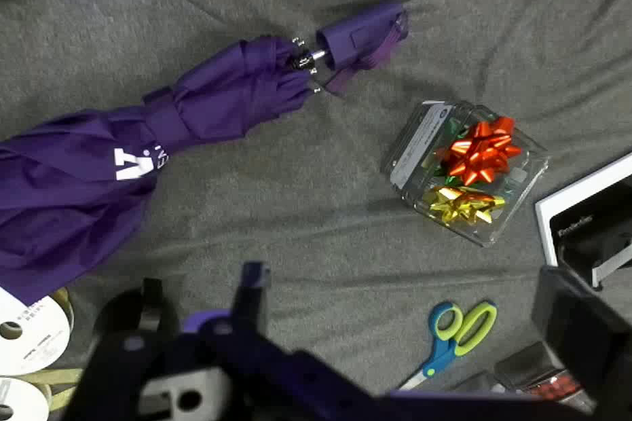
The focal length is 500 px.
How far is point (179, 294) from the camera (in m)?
0.511
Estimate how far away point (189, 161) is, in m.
0.464
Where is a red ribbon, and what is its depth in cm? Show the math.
Location: (481, 153)
Opposite edges: (448, 161), (514, 145)
Size in pixels = √((514 - 448)² + (161 - 145)²) = 68 px
Real size ≈ 5.4 cm
Distance from the camera = focal length · real size / size in pixels = 500 · 5.4 / 68 = 39.7 cm
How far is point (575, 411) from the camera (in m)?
0.093
